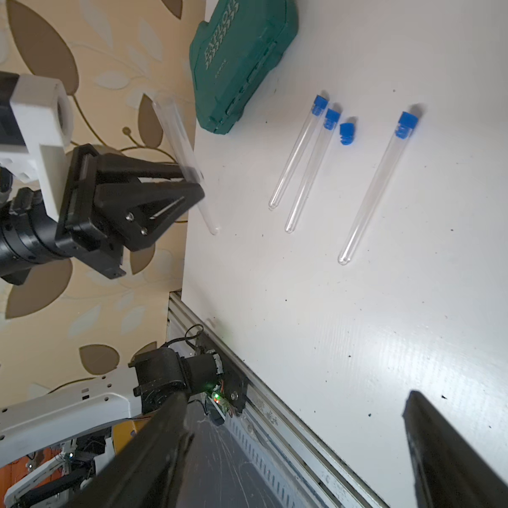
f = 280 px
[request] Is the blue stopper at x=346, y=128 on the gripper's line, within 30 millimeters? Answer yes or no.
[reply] No
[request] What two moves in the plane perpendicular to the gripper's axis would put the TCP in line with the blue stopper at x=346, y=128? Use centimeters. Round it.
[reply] You'd move 6 centimeters to the right and 6 centimeters up.
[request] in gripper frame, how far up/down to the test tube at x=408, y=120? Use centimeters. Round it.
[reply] The up/down offset of the test tube at x=408, y=120 from the tool axis, in the end effector's frame, is 7 centimeters up.
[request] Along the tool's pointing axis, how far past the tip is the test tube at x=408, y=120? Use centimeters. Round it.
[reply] Roughly 23 centimeters.
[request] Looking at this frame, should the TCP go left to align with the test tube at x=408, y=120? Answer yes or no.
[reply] No
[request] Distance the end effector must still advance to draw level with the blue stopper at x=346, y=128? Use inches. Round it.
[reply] Still 11 inches.
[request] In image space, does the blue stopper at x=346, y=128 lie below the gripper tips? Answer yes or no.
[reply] No.
